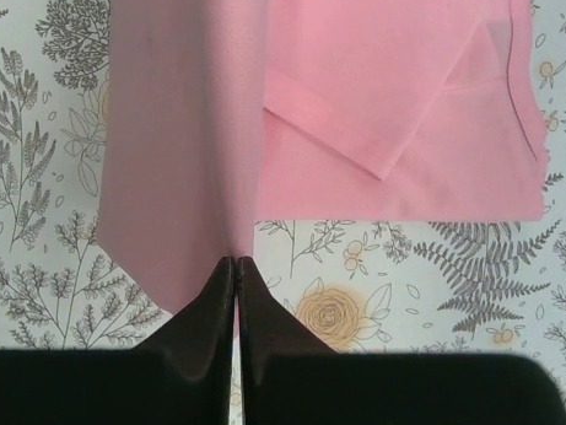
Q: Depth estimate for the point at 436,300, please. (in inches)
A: From the lens, the point at 436,300 is about 12.5 inches away.
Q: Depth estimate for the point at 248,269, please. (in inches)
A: From the lens, the point at 248,269 is about 5.2 inches away.
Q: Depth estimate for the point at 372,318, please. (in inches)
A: From the lens, the point at 372,318 is about 12.3 inches away.
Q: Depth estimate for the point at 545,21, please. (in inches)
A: From the lens, the point at 545,21 is about 11.6 inches away.
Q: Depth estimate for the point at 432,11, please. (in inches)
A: From the lens, the point at 432,11 is about 11.1 inches away.
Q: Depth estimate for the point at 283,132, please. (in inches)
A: From the lens, the point at 283,132 is about 10.9 inches away.
